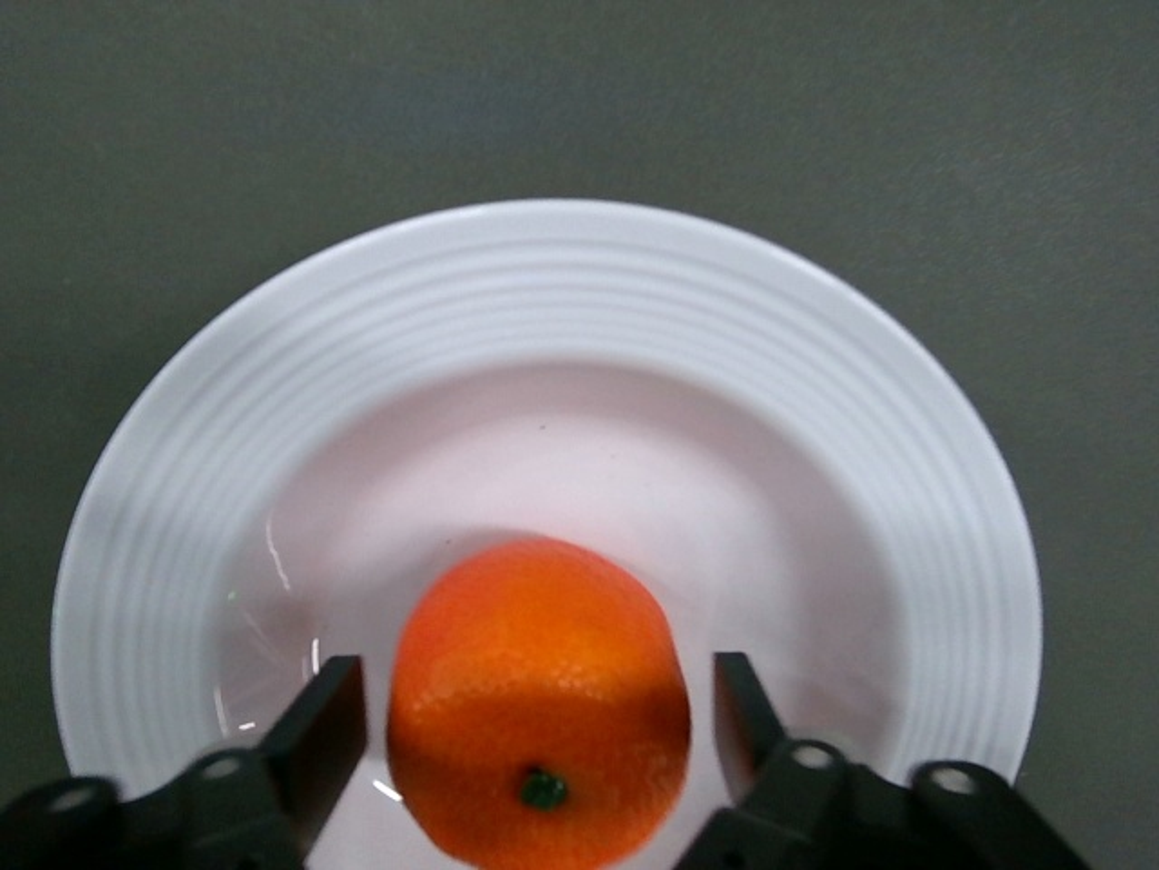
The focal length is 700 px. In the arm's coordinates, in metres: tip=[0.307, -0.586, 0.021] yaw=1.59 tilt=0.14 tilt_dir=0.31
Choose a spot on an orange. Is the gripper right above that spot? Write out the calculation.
Orange: pixel (538, 700)
Spot straight below the gripper: (540, 708)
Offset right in the image ≈ 0.000 m
Offset up in the image ≈ 0.023 m
Image right, in the arm's axes = (cos(yaw), sin(yaw)) = (cos(1.59), sin(1.59)) = (-0.019, 1.000)
Image up, in the arm's axes = (-sin(yaw), cos(yaw)) = (-1.000, -0.019)
Move = offset right × image right + offset up × image up = 0.000 × (-0.019, 1.000) + 0.023 × (-1.000, -0.019) = (-0.023, 0.000) m
Goal = tip + move = (0.307, -0.586) + (-0.023, 0.000) = (0.284, -0.586) m
Distance to move = √((-0.023)² + 0.000²) = 0.023 m
Lined up (within 0.02 m)? 0.023 ≥ 0.02, so no
